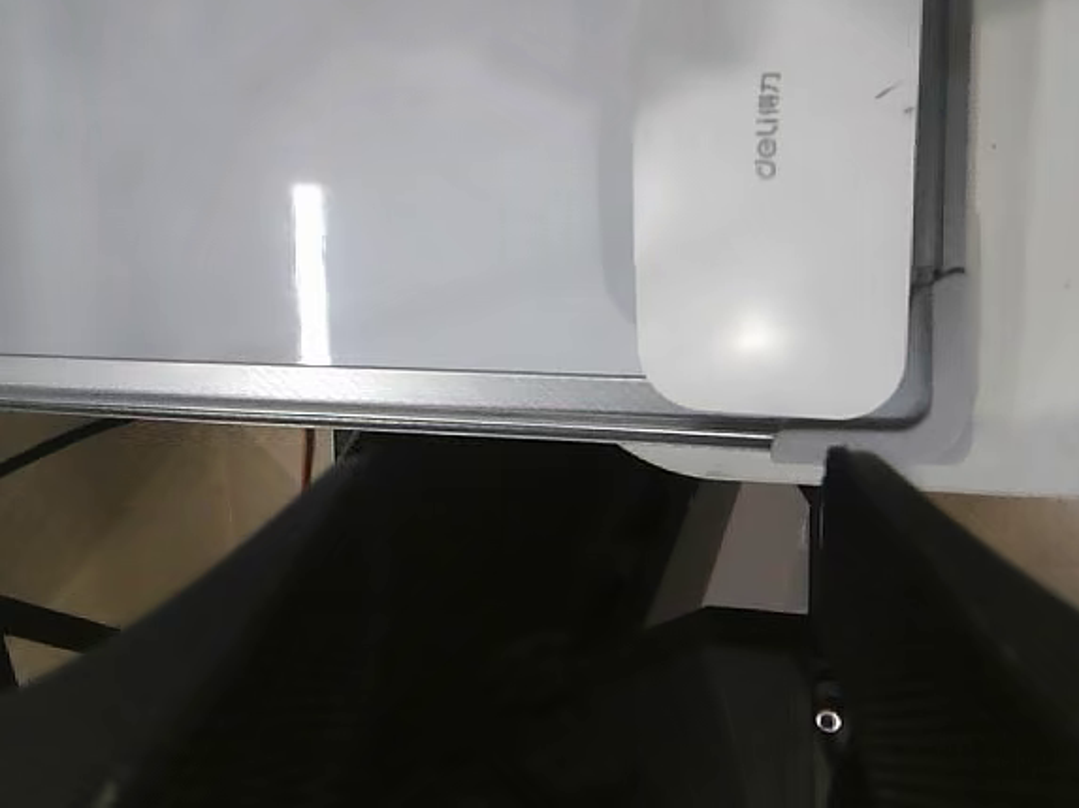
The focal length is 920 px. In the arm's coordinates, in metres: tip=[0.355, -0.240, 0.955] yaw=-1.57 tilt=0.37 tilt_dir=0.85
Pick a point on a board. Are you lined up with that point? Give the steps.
Board: pixel (285, 130)
Going straight down, the gripper lands at: (707, 354)
Gap right in the image ≈ -0.128 m
Gap up in the image ≈ 0.051 m
Image right, in the arm's axes = (cos(yaw), sin(yaw)) = (cos(-1.57), sin(-1.57)) = (0.001, -1.000)
Image up, in the arm's axes = (-sin(yaw), cos(yaw)) = (1.000, 0.001)
Move = gap right × image right + gap up × image up = -0.128 × (0.001, -1.000) + 0.051 × (1.000, 0.001) = (0.051, 0.128) m
New position = tip + move = (0.355, -0.240) + (0.051, 0.128) = (0.406, -0.112) m
Length of the move = √(0.051² + 0.128²) = 0.138 m
Lined up (within 0.02 m)? 0.138 ≥ 0.02, so no
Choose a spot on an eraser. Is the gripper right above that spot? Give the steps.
Eraser: pixel (776, 170)
Going straight down, the gripper lands at: (707, 354)
Gap right in the image ≈ 0.015 m
Gap up in the image ≈ 0.042 m
Image right, in the arm's axes = (cos(yaw), sin(yaw)) = (cos(-1.57), sin(-1.57)) = (0.001, -1.000)
Image up, in the arm's axes = (-sin(yaw), cos(yaw)) = (1.000, 0.001)
Move = gap right × image right + gap up × image up = 0.015 × (0.001, -1.000) + 0.042 × (1.000, 0.001) = (0.042, -0.015) m
New position = tip + move = (0.355, -0.240) + (0.042, -0.015) = (0.397, -0.255) m
Length of the move = √(0.042² + (-0.015)²) = 0.045 m
Lined up (within 0.02 m)? 0.045 ≥ 0.02, so no
